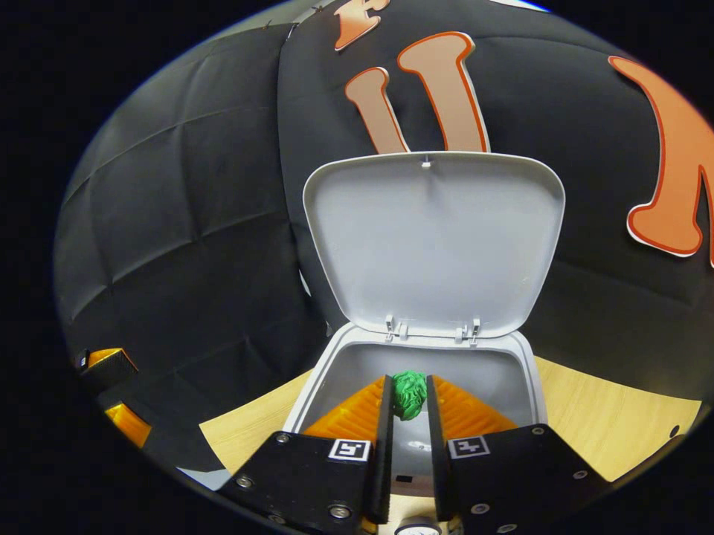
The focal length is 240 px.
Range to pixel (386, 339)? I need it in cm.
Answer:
24.3 cm
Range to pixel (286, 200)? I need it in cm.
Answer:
73.8 cm
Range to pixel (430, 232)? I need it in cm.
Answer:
16.8 cm
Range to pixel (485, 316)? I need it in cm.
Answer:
19.9 cm
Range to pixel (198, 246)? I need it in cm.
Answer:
58.0 cm
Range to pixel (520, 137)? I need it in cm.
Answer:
20.3 cm
